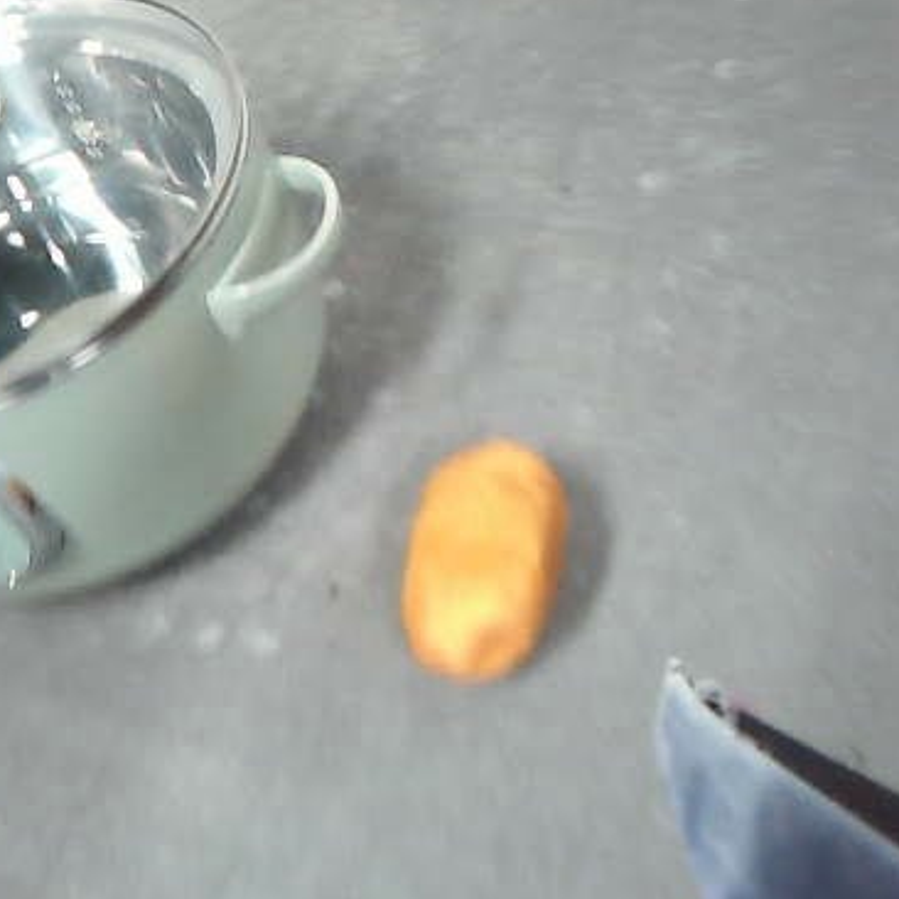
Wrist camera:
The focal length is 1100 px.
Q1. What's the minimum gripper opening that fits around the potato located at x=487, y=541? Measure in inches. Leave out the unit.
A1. 2.1

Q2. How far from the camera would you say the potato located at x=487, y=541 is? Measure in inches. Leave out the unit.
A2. 15.2

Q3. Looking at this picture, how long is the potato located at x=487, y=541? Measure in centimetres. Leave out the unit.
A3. 8.9

